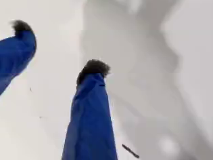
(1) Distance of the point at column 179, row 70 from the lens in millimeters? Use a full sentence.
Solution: Relative to the camera, the point at column 179, row 70 sits at a depth of 209 mm.
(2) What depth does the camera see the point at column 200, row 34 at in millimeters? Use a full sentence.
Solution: The range from the camera to the point at column 200, row 34 is 196 mm.
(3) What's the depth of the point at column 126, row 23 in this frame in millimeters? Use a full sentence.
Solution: Looking through the camera, the point at column 126, row 23 is about 218 mm away.
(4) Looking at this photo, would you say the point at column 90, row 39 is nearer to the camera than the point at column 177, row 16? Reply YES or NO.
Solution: NO.
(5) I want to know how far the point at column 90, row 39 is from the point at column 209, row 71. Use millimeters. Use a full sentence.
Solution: The actual distance between the point at column 90, row 39 and the point at column 209, row 71 is close to 83 mm.
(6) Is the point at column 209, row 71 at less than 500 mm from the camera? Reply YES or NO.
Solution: YES.
